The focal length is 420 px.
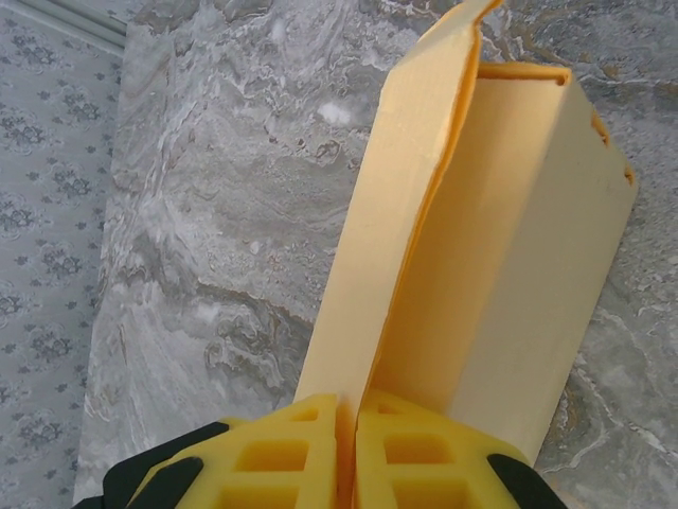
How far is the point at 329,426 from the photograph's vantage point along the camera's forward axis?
0.075 metres

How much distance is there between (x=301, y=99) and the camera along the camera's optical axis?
0.296 meters

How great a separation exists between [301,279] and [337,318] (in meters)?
0.178

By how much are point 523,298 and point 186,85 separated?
429 mm

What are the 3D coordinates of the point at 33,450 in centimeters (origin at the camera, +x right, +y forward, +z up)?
(-41.5, 55.4, -26.4)

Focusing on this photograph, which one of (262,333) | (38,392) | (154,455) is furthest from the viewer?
(38,392)

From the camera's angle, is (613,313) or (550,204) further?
(613,313)

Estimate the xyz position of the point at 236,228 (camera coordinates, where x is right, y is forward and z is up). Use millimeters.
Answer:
(-84, 335, 21)

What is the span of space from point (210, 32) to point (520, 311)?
420 millimetres

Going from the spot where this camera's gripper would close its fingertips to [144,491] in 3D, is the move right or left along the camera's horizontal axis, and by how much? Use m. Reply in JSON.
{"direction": "left", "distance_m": 0.028}

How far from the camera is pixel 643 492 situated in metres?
0.142

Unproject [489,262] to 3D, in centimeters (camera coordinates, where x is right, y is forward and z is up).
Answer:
(3.3, 9.0, -0.2)

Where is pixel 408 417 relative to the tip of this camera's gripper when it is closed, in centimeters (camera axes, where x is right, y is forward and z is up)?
(1.2, -1.6, 0.5)

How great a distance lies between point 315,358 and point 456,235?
45mm

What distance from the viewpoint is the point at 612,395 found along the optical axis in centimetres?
15.0

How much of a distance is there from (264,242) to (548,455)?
21.9 centimetres

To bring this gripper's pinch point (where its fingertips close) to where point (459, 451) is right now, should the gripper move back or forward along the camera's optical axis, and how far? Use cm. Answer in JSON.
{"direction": "back", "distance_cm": 2.7}

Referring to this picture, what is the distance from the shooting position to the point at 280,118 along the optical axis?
0.311m

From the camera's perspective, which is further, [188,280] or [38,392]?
[38,392]

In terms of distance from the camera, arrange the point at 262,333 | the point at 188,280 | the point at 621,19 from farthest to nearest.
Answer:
the point at 188,280 > the point at 262,333 > the point at 621,19

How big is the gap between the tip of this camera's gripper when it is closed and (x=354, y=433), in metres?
0.014

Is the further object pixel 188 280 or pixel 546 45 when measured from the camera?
pixel 188 280

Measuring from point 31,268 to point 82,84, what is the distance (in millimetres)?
281

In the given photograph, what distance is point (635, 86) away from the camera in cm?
15.6

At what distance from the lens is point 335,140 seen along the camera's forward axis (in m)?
0.267

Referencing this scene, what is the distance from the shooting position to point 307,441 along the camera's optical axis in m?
0.069

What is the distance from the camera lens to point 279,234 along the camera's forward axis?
296 mm
